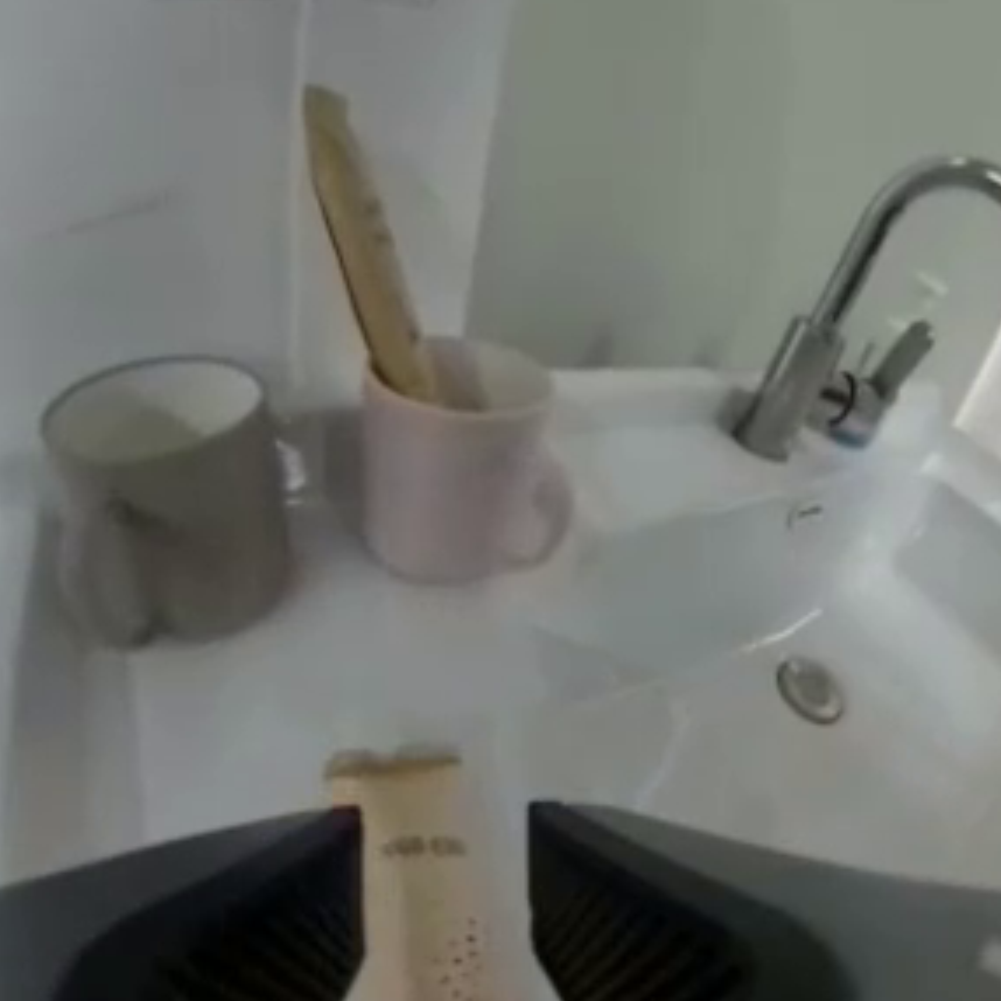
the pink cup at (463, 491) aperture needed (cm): 8.0
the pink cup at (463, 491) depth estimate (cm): 21.0
